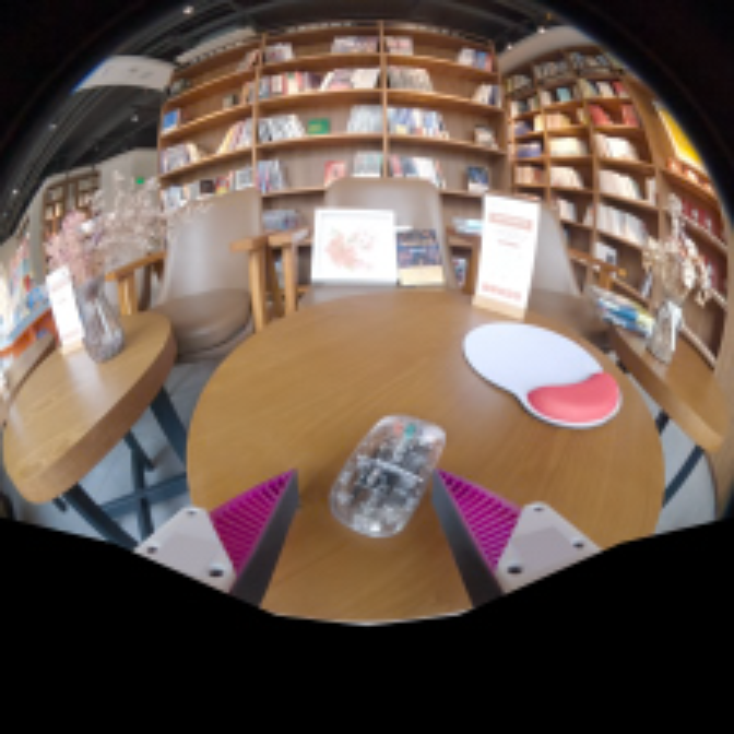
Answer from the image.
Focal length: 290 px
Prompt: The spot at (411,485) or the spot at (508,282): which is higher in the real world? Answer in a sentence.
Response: It's the spot at (508,282).

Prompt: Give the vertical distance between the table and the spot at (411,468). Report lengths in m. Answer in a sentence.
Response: Its height is 0.018 m.

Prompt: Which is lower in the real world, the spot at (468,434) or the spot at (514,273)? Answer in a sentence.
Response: The spot at (468,434) is lower.

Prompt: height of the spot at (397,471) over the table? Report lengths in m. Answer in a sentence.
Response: Its height is 0.018 m.

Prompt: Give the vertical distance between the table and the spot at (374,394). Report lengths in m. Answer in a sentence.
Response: It's 0.000 m up.

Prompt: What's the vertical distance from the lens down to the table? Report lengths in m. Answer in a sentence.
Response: It's 0.188 m up.

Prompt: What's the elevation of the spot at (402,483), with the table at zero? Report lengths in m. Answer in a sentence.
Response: It's 0.018 m up.

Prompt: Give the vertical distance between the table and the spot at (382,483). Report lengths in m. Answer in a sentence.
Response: It's 0.017 m up.

